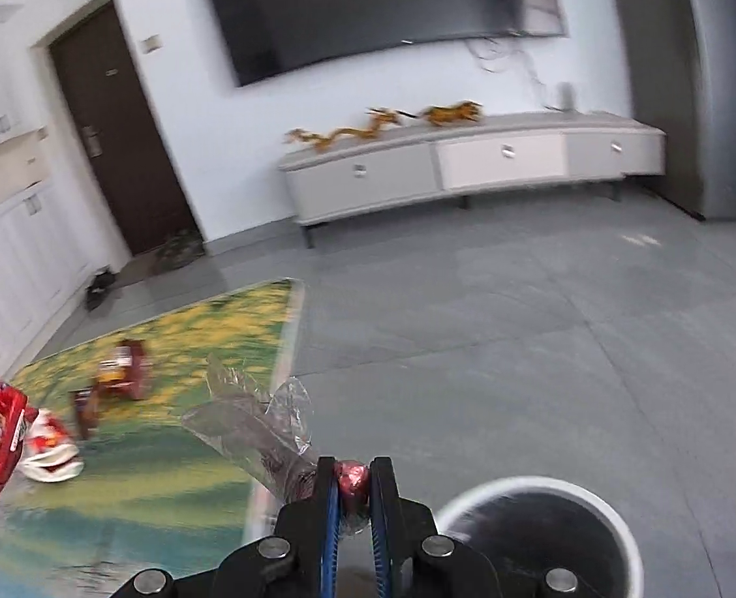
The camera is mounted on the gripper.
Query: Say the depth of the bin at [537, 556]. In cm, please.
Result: The depth is 41.6 centimetres.
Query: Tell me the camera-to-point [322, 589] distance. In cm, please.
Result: Around 6.5 centimetres.
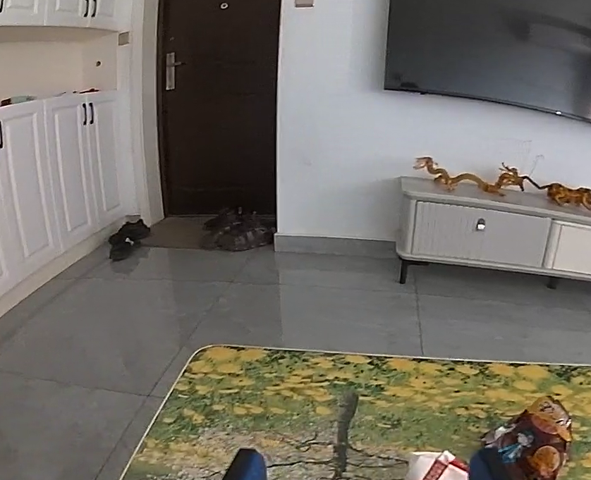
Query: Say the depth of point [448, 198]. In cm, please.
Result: The depth is 166.9 centimetres.
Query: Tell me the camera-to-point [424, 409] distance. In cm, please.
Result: Around 42.8 centimetres.
